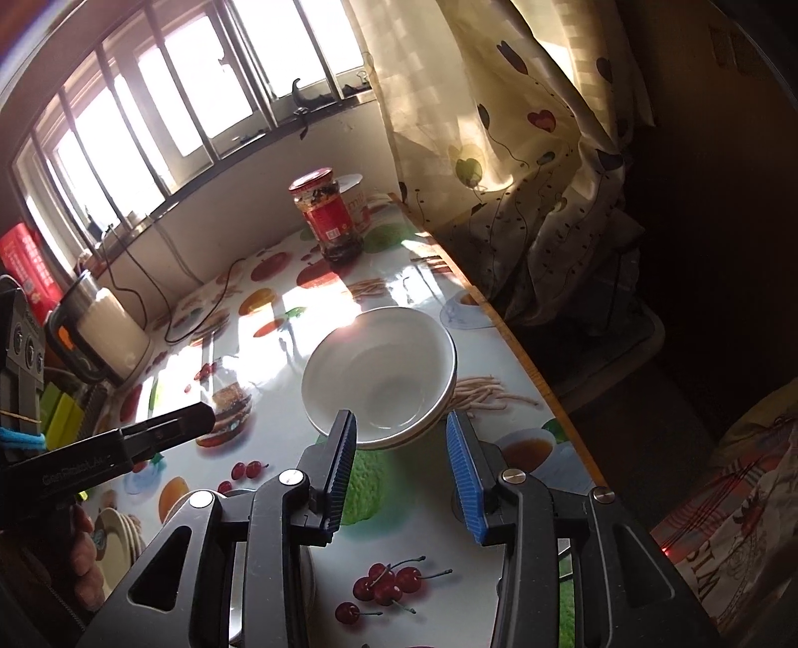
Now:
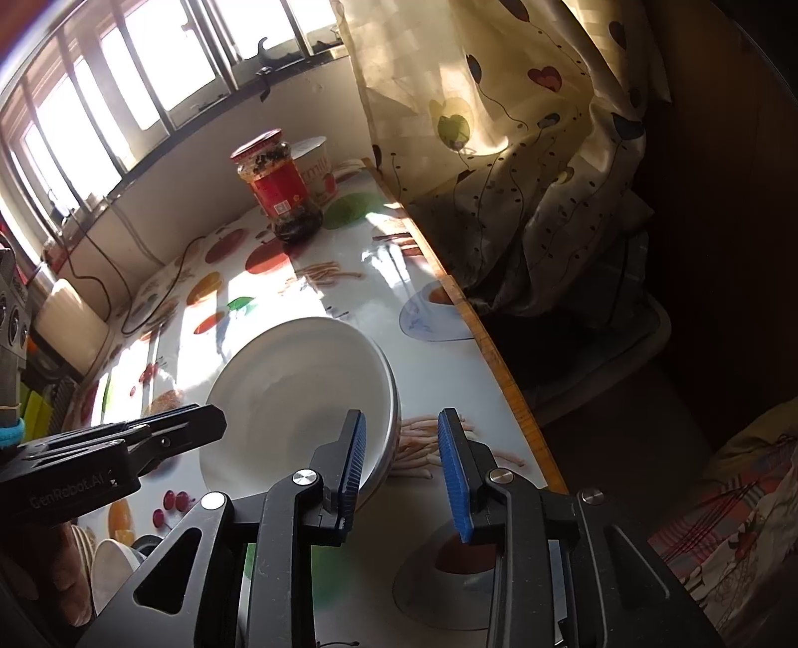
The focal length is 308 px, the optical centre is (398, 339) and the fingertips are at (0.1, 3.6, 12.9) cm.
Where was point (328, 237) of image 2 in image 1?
[369, 259]
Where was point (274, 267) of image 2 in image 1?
[325, 283]
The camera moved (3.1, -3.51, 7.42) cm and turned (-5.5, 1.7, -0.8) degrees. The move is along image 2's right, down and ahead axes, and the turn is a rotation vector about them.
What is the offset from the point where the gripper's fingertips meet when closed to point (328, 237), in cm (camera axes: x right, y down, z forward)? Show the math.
Match in image 1: (369, 259)
Lens distortion: too large to triangulate
Depth by eye ≈ 32.6 cm
Right of the camera ≈ -7.9 cm
Down from the camera ≈ -11.5 cm
Offset = (right, down, depth) - fingertips = (-7.9, -11.5, 32.6) - (0.1, 3.6, 12.9) = (-8.0, -15.1, 19.7) cm
Would the fingertips close on that exact spot? no
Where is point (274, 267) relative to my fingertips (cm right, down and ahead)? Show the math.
Match in image 1: (325, 283)
Lens distortion: too large to triangulate
Depth by eye ≈ 32.3 cm
Right of the camera ≈ -14.1 cm
Down from the camera ≈ -8.2 cm
Offset = (right, down, depth) - fingertips = (-14.1, -8.2, 32.3) - (0.1, 3.6, 12.9) = (-14.2, -11.8, 19.4) cm
Would the fingertips close on that exact spot? no
